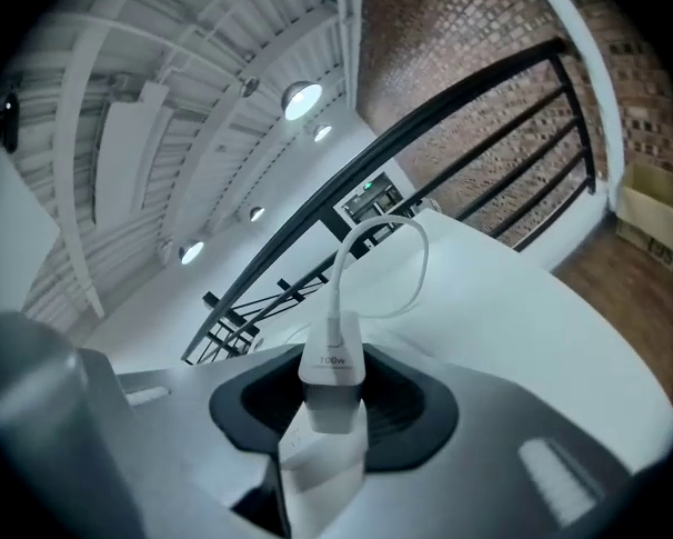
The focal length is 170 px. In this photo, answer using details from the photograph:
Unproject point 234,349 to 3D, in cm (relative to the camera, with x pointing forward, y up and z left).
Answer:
(130.0, -72.2, 90.8)

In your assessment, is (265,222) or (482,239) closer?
(482,239)

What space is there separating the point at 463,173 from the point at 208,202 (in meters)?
5.15

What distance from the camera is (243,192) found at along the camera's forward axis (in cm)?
462.9

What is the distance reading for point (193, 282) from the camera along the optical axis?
3.33 metres

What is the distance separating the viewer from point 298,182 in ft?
15.39

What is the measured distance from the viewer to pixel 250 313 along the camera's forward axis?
3313 mm

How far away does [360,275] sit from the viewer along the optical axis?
16.27 inches

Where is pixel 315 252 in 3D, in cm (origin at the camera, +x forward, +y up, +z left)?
(499.3, 50.1, 61.9)

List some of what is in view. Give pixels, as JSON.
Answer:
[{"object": "small white charger block", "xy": [331, 367]}]

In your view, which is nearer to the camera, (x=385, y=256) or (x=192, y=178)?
(x=385, y=256)

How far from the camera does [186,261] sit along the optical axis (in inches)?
97.07

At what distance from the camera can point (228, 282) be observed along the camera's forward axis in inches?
160.44

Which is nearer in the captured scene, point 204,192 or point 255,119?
point 255,119

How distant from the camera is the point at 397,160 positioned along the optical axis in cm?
392.3

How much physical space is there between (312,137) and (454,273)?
5452 mm

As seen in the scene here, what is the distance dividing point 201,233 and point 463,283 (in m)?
5.64

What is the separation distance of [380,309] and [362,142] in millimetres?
5226
